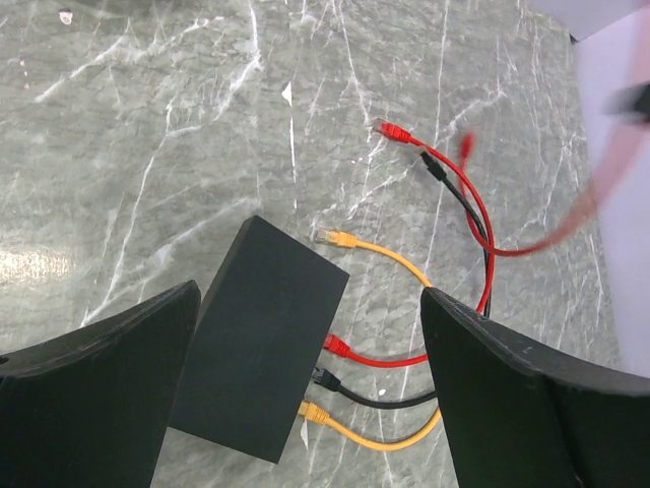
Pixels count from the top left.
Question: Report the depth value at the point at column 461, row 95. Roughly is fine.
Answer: 52 cm.

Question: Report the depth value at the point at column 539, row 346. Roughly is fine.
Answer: 9 cm.

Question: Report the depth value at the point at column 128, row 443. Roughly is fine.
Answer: 10 cm.

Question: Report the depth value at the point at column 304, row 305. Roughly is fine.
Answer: 32 cm.

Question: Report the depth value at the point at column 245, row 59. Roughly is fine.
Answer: 35 cm.

